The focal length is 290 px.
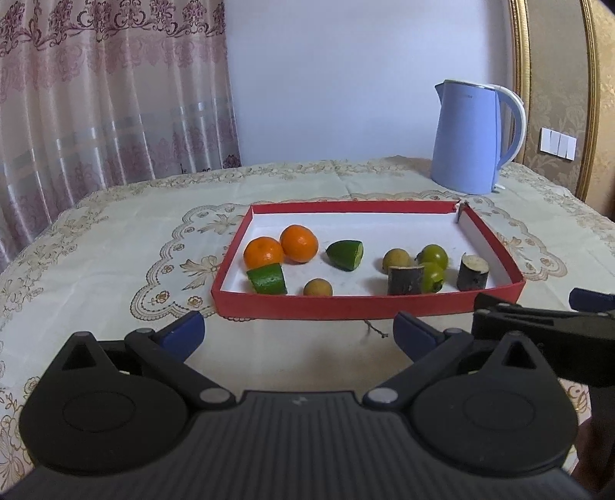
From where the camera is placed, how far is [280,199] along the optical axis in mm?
505

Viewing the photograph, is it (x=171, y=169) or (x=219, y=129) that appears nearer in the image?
(x=171, y=169)

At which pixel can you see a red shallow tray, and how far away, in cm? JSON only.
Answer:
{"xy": [345, 305], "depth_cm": 24.1}

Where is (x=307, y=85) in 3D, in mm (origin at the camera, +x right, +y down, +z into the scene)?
(31, -681, 1107)

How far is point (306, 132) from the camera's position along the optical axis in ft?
4.01

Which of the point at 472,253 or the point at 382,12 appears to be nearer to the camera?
the point at 472,253

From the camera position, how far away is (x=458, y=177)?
0.51 metres

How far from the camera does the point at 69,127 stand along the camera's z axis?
2.067 ft

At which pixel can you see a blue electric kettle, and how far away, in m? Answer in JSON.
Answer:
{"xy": [470, 136], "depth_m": 0.465}

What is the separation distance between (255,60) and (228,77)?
16.6 cm

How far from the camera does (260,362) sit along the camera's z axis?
0.722ft

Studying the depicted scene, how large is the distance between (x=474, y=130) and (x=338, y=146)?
0.80m

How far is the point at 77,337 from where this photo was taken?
0.07m

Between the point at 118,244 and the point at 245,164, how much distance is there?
108.2 cm

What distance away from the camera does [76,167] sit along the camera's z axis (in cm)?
69.6

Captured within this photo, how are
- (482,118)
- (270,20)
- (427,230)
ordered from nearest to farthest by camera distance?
1. (427,230)
2. (482,118)
3. (270,20)

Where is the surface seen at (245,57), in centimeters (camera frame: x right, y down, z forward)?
(-25.3, -86.0, 111.0)

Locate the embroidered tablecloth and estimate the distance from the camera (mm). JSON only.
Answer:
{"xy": [115, 250], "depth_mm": 384}

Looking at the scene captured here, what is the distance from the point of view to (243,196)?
0.53 meters

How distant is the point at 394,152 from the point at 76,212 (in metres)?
1.17
